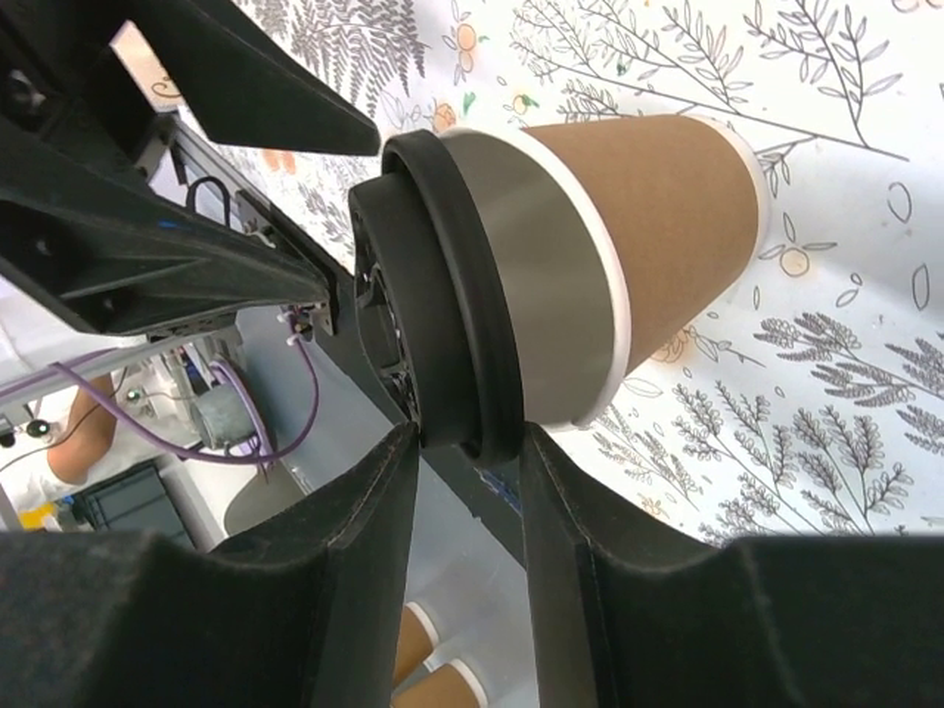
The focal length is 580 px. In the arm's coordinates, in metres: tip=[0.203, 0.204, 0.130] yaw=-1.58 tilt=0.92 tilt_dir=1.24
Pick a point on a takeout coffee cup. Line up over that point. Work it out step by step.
Takeout coffee cup: at (621, 221)
Spot straight below the gripper: (723, 294)
Gap right in the image: about 0.008 m (as if seen from straight overhead; perspective puts the point's pixel left of the landing spot)
Gap up in the image: about 0.050 m
Image right, in the arm's axes = (cos(yaw), sin(yaw)) = (cos(-1.58), sin(-1.58)) = (-0.009, -1.000)
Image up, in the arm's axes = (-sin(yaw), cos(yaw)) = (1.000, -0.009)
Move = gap right * image right + gap up * image up = 0.008 * (-0.009, -1.000) + 0.050 * (1.000, -0.009) = (0.050, -0.008) m
Goal = tip + move = (0.203, 0.204) + (0.050, -0.008) = (0.253, 0.196) m
Length of the move = sqrt(0.050^2 + (-0.008)^2) = 0.051 m
Lined up before the move (within 0.02 m)? 0.051 >= 0.02, so no
